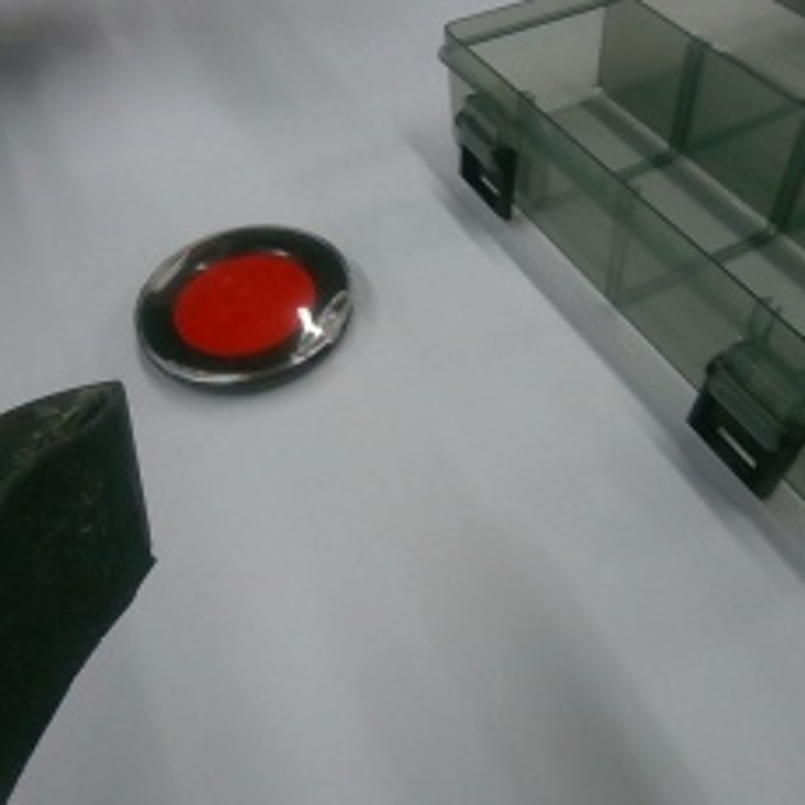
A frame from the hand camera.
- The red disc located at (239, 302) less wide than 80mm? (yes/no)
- Yes.
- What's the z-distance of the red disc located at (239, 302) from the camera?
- 217mm.
